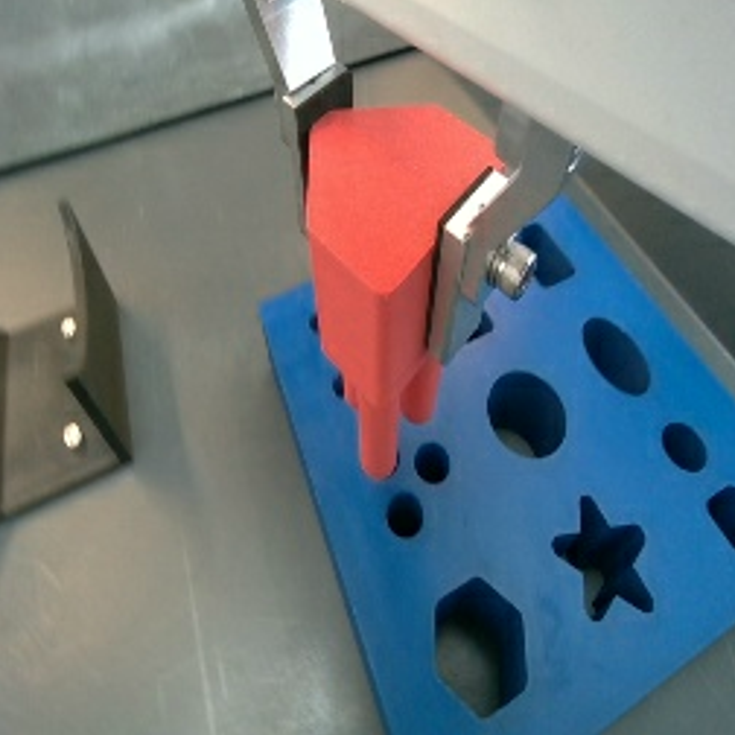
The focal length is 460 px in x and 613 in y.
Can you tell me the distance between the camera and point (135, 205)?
1.371 feet

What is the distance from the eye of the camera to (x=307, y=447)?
0.804ft

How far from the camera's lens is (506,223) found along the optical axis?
104mm

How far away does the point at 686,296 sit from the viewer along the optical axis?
0.35m

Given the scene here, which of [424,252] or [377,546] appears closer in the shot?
[424,252]

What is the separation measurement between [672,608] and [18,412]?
39.7cm

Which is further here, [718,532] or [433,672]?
[718,532]

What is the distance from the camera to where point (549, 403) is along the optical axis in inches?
10.52

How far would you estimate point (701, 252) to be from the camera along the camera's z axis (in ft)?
1.10

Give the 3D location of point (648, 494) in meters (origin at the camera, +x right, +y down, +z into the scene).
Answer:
(0.143, 0.048, 0.232)

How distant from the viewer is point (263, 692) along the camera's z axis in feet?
0.78

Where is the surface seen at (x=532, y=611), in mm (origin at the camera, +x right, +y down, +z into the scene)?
(75, 83, 207)

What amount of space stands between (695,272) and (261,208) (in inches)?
13.96

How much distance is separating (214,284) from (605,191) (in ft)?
1.14

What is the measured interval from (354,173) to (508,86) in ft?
0.17

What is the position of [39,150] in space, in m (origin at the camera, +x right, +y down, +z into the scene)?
(-0.332, -0.165, 0.449)

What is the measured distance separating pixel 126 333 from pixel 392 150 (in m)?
0.30

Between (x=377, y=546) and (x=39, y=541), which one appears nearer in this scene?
(x=377, y=546)

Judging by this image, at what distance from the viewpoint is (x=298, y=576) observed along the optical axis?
26.5 centimetres

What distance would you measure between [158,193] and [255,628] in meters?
0.32

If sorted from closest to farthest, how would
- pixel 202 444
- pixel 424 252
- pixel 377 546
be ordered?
pixel 424 252, pixel 377 546, pixel 202 444

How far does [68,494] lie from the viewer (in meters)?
0.29

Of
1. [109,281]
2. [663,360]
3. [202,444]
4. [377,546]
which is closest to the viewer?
[377,546]
